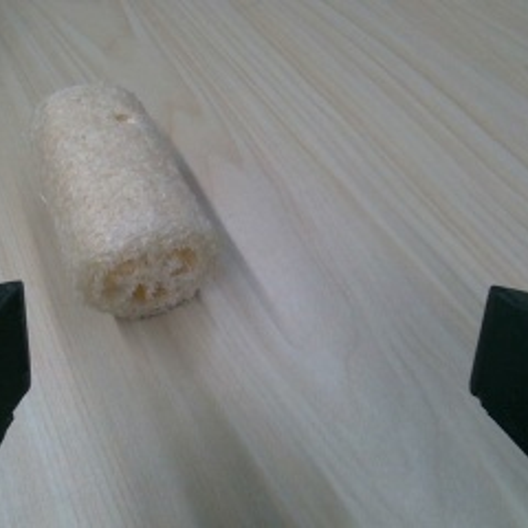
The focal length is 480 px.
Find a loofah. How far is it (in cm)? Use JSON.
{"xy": [122, 203], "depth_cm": 14.4}
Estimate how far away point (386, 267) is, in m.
0.184
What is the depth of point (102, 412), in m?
0.159
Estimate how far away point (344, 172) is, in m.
0.210
